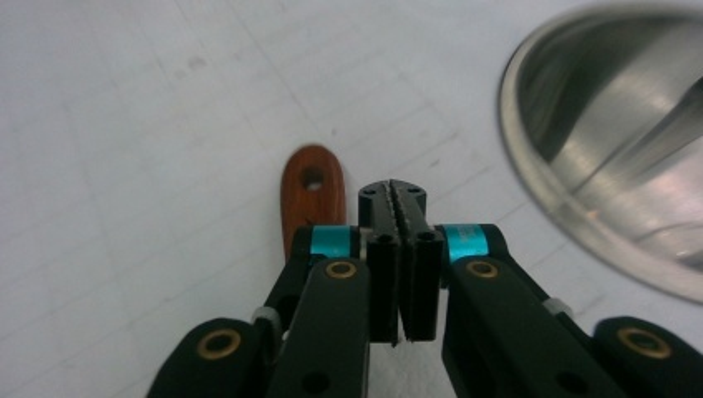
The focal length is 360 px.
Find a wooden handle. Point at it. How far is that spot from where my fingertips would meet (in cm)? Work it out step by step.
Where the fingertips would meet: pixel (379, 219), depth ≈ 11.2 cm
Wooden handle: pixel (314, 201), depth ≈ 12.6 cm
Forward = object depth - fingertip depth = 12.6 - 11.2 = 1.4 cm
Right of the fingertips ≈ -2.2 cm
Down from the fingertips ≈ -0.5 cm
Straight-line distance = √(forward² + right² + down²) = √(1.4² + (-2.2)² + (-0.5)²) = 2.7 cm
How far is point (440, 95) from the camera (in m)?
0.161
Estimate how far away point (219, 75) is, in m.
0.175
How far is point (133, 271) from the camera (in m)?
0.133
